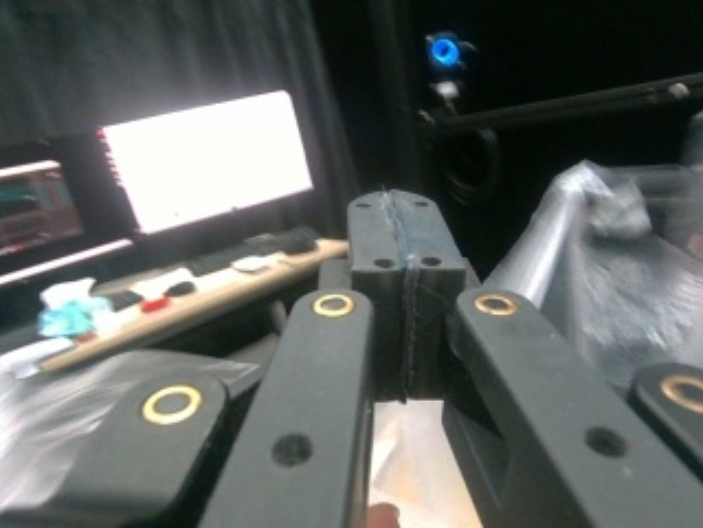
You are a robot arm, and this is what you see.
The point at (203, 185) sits 1.51 m from the camera.
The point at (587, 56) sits 1.16 m from the camera.
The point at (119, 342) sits 1.03 m from the camera.
